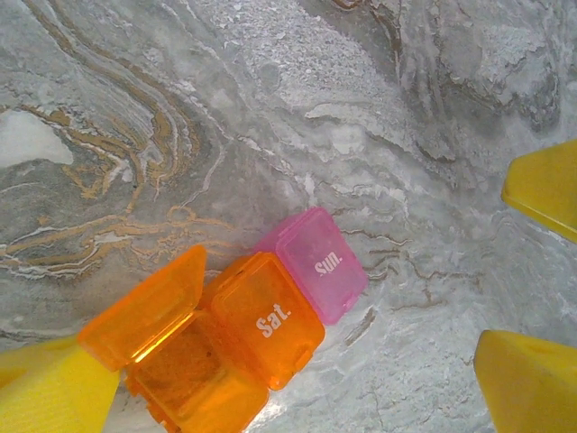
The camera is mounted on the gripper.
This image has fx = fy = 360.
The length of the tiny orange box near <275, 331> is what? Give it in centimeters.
4.2 centimeters

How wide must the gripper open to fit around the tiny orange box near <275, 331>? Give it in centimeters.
3.0 centimeters

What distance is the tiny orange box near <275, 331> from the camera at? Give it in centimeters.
11.5 centimeters

